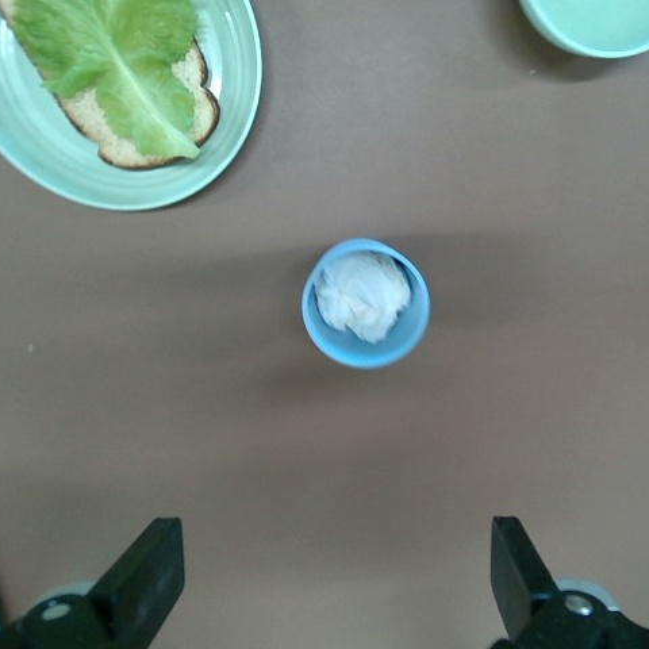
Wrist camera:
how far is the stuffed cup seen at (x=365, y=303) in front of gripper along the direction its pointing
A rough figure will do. About 0.22 m
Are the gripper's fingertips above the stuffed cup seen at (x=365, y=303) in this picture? No
